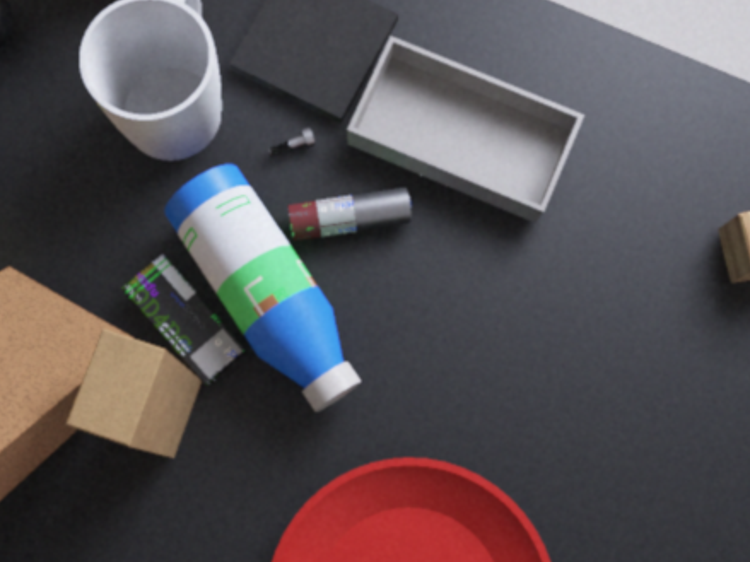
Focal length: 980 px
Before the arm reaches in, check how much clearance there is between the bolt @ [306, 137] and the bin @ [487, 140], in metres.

0.019

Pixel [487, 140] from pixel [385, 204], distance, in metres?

0.080

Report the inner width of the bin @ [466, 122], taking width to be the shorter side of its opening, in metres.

0.059

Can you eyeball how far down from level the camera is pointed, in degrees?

77

